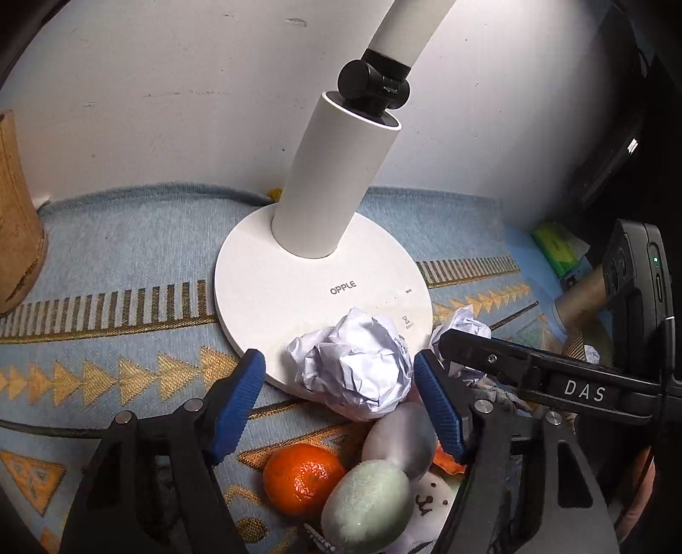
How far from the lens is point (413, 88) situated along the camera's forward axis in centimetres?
16.4

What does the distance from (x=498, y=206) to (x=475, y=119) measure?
0.190 meters

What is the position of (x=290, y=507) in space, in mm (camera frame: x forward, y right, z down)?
(81, -20, 96)

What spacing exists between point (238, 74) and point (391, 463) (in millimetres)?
221

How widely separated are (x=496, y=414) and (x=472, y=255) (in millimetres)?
278

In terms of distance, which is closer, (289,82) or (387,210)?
(289,82)

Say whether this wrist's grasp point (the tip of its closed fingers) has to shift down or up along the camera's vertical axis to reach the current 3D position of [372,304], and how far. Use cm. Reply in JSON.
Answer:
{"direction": "up", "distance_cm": 2.1}

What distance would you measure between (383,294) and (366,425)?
0.090 meters

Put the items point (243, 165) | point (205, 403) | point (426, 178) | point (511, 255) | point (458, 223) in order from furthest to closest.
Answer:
point (511, 255)
point (458, 223)
point (426, 178)
point (243, 165)
point (205, 403)

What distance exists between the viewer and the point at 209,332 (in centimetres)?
13.9

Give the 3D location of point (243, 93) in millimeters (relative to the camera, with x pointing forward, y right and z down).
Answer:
(132, -63, -127)

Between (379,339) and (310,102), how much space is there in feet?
0.542

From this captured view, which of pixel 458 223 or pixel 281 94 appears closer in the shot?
pixel 281 94

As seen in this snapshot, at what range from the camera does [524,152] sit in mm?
265

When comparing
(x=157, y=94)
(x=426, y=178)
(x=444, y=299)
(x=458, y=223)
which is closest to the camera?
(x=157, y=94)

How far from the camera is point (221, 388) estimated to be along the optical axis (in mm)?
80

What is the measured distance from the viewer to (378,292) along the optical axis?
0.182 metres

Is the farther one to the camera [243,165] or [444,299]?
[444,299]

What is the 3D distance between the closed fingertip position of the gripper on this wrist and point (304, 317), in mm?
31

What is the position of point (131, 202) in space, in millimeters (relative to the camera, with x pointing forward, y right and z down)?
(152, -164, -65)

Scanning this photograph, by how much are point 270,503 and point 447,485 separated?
96 millimetres

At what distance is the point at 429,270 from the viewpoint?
0.246 m

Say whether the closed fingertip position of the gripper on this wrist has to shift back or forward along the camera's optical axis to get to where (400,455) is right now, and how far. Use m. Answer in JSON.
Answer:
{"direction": "back", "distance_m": 0.045}

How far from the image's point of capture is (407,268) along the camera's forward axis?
0.208 m

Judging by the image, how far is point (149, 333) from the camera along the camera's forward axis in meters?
0.122

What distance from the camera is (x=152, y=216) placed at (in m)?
0.159

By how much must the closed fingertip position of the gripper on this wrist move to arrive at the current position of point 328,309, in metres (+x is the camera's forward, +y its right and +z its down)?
(0.029, -0.006, -0.020)
